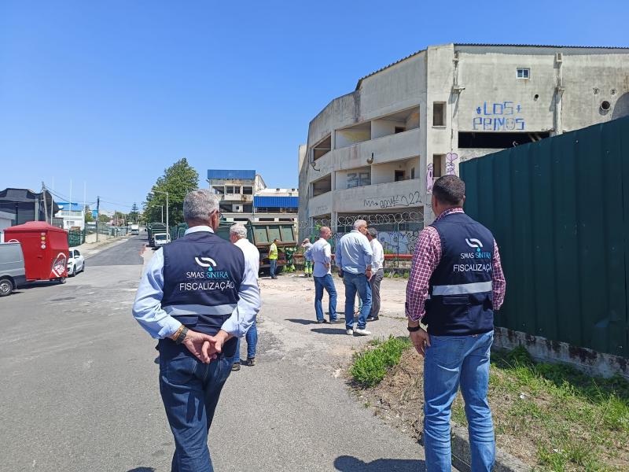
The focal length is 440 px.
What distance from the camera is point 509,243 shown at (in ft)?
18.3

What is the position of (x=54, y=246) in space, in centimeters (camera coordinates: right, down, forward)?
(-1060, 43, 1775)

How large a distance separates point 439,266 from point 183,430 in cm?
179

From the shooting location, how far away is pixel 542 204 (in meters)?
5.08

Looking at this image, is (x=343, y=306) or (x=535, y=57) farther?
(x=535, y=57)

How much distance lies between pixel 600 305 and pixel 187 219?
413cm

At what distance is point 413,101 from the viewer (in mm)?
27453

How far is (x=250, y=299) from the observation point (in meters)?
2.69

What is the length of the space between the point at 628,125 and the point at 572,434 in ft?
9.59

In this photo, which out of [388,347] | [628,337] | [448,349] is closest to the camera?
[448,349]

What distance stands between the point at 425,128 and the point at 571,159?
23.3 metres

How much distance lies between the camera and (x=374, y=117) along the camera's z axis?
1197 inches

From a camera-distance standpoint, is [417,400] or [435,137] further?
[435,137]

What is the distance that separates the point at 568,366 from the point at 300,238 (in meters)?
36.4

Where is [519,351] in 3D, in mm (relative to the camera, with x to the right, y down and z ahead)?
(2492, 1402, 5297)

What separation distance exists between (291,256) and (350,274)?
1427 centimetres

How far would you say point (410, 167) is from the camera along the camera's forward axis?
31.5 metres

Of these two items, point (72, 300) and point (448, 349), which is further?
point (72, 300)

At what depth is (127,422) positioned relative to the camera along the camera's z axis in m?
4.18

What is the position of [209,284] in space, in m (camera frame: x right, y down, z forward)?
(-0.60, 0.28, 2.50)

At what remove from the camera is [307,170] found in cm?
4181

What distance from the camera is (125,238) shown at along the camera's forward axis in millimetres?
73562

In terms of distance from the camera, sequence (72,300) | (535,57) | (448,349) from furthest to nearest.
(535,57), (72,300), (448,349)
